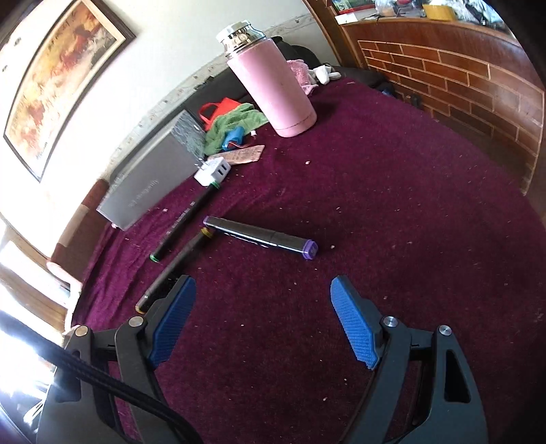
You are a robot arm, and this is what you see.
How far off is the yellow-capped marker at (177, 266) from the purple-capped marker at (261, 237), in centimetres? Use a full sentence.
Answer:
The 3D distance between the purple-capped marker at (261, 237) and the yellow-capped marker at (177, 266) comes to 11.5 cm.
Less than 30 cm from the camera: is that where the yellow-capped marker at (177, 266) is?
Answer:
Yes
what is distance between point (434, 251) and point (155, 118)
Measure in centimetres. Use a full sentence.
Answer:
The real-world distance between point (434, 251) and point (155, 118) is approximately 178.1 cm.
